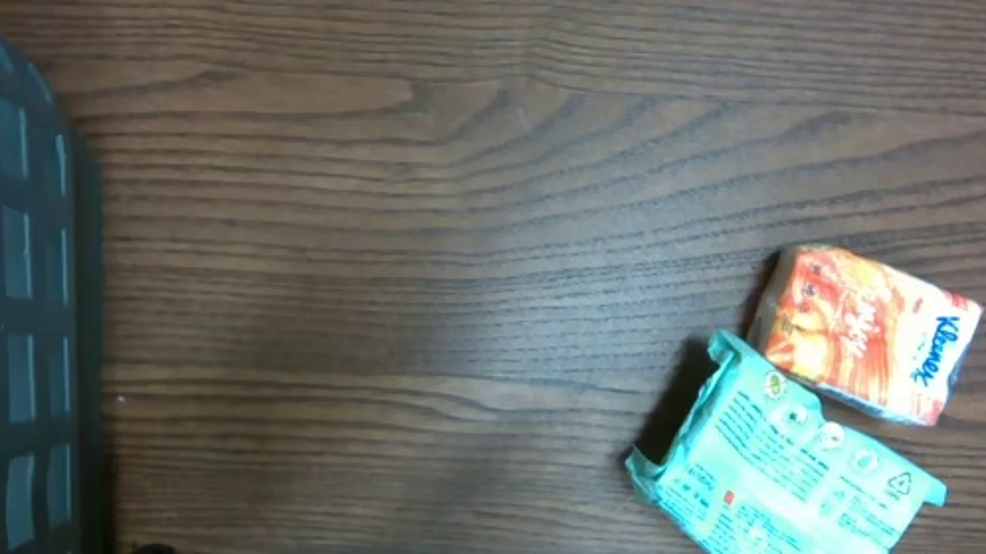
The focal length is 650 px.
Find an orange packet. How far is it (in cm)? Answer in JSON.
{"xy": [864, 329], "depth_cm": 25.0}
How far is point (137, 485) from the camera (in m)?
0.262
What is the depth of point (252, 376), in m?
0.264
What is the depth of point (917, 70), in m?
0.276
